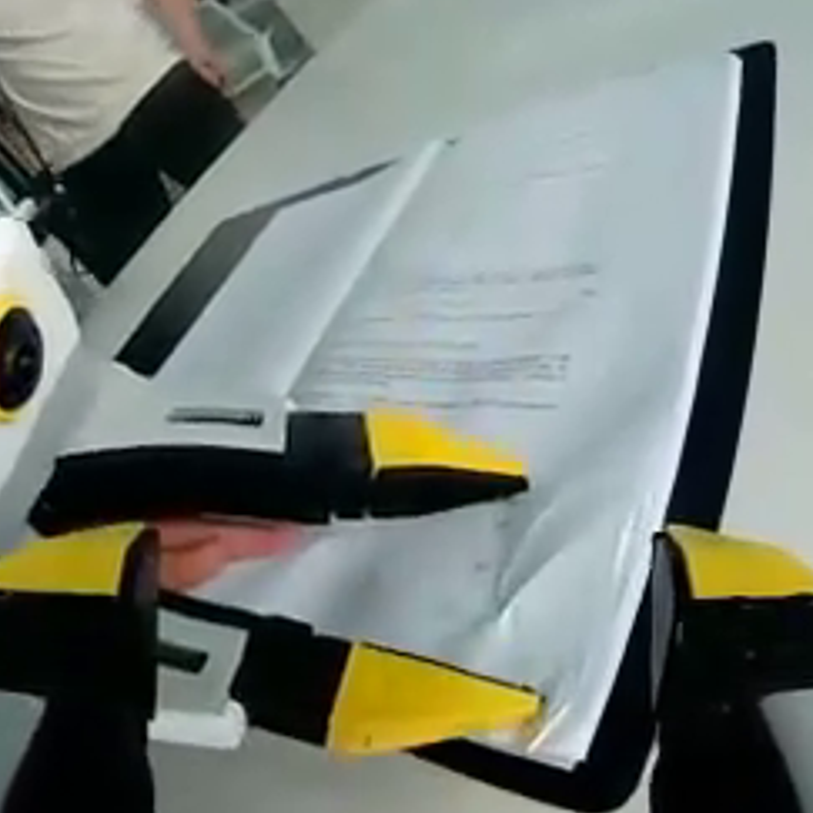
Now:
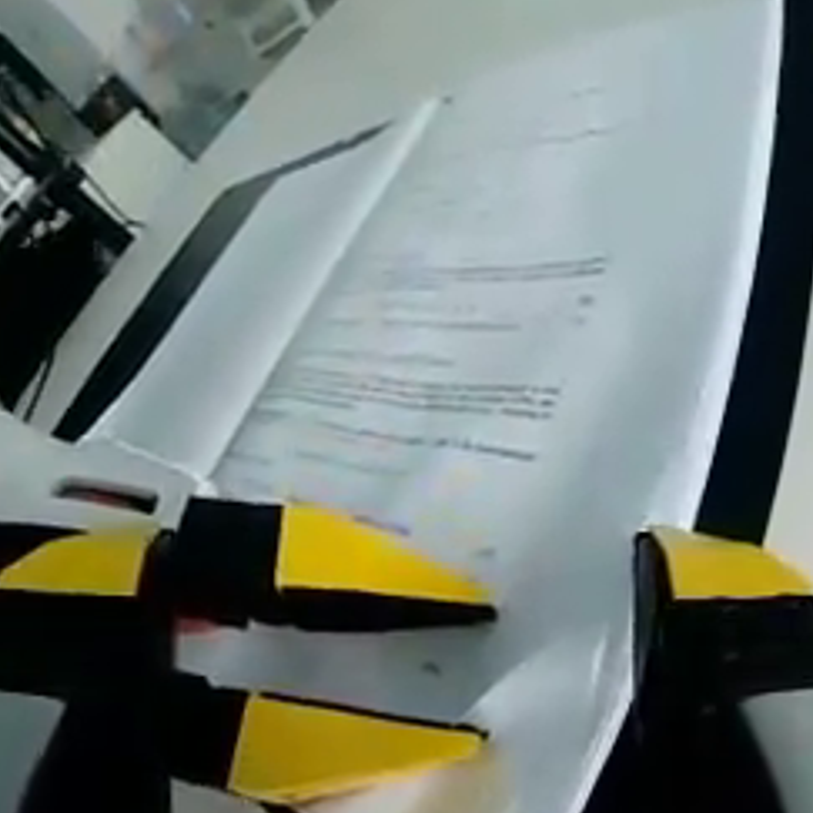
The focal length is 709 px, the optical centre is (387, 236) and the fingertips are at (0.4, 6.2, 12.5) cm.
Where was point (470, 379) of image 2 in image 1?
[494, 356]
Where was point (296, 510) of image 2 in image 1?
[378, 418]
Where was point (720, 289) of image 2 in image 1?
[690, 294]
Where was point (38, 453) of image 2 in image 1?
[149, 394]
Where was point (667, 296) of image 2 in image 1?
[652, 294]
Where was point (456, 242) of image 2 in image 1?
[470, 255]
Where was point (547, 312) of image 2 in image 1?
[555, 303]
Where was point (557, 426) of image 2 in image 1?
[571, 385]
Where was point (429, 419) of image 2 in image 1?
[461, 388]
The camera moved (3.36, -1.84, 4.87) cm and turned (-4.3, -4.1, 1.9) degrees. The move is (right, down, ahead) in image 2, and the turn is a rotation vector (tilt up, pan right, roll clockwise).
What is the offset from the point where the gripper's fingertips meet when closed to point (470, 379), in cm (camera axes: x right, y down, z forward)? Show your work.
In image 1: (494, 356)
Lens distortion: small
Without the rotation = (494, 356) rotated by (4.3, 4.1, -1.9) degrees = (548, 299)
Disparity in y = 299 - 379 = -80 px
Pixels from centre = 299 - 236 = 63 px
Depth = (focal length * move down - pixels from centre * move ahead) / disparity = (709 * (-1.84) - 63 * 4.87) / (-80) = (-1304.56 - 306.81) / (-80) = -1611.37 / (-80) = 20.1 cm
Right of the camera ~ 2.4 cm
Down from the camera ~ 4.2 cm
From the fingertips = (right, down, depth) - fingertips = (2.4, 4.2, 20.1) - (0.4, 6.2, 12.5) = (2.0, -2.0, 7.6) cm
Would the fingertips close on that exact spot? no
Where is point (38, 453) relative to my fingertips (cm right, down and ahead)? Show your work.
In image 1: (149, 394)
Lens distortion: too large to triangulate
Depth ~ 14.6 cm
Right of the camera ~ -8.2 cm
Down from the camera ~ 5.1 cm
From the fingertips = (right, down, depth) - fingertips = (-8.2, 5.1, 14.6) - (0.4, 6.2, 12.5) = (-8.6, -1.1, 2.1) cm
Would the fingertips close on that exact spot? no
